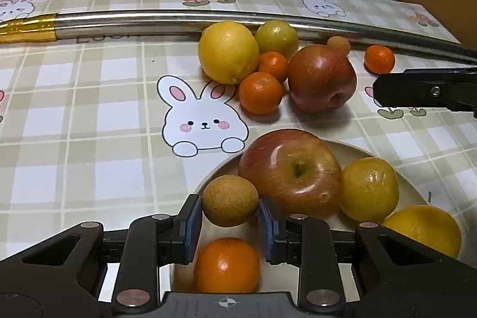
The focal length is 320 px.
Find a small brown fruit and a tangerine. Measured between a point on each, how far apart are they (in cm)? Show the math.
Small brown fruit: at (230, 200), depth: about 13.6 cm
Tangerine: at (227, 265), depth: about 16.0 cm
Gap in the image plane: about 4.2 cm
Depth gap = 16.0 - 13.6 = 2.4 cm
Distance = sqrt(gap in the image plane^2 + depth gap^2) = sqrt(4.2^2 + 2.4^2) = 4.8 cm
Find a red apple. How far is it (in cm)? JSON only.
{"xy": [293, 173], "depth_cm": 18.8}
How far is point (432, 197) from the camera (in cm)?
25.6
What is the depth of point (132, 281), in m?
0.066
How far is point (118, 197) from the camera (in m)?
0.217
